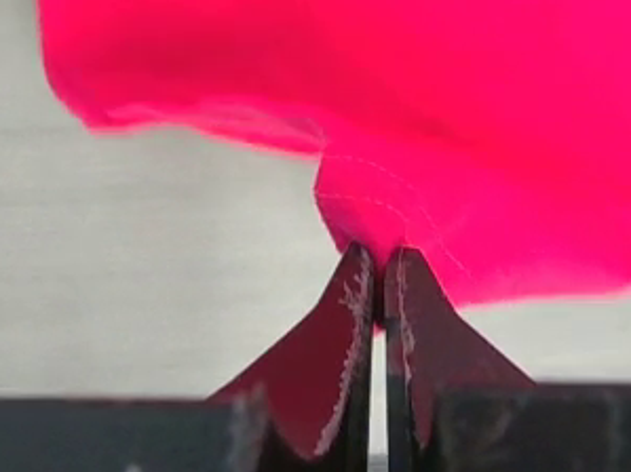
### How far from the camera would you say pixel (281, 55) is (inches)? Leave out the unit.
12.7

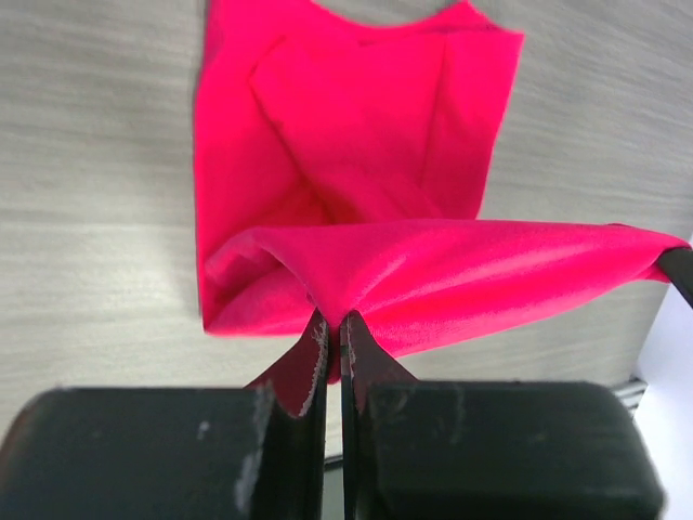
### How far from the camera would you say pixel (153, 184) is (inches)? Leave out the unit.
10.1

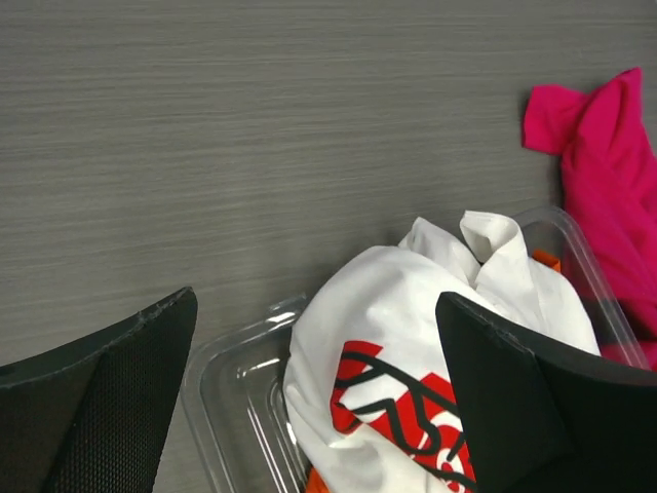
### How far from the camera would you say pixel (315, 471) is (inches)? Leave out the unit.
14.9

